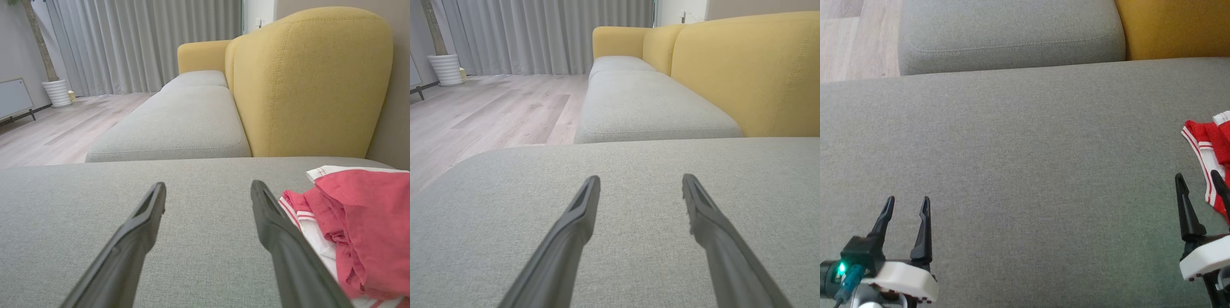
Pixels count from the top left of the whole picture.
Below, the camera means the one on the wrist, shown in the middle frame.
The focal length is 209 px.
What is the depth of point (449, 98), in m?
2.111
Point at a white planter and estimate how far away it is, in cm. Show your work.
Pixel: (446, 69)
Edges: (436, 73), (459, 63)
Apparent size = √((459 − 436)² + (73 − 63)²) = 25 px
True size ≈ 30.2 cm
Depth = focal length × true size / apparent size = 209 × 30.2 / 25 = 252.5 cm
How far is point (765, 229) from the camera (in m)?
0.258
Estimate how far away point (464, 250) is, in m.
0.229
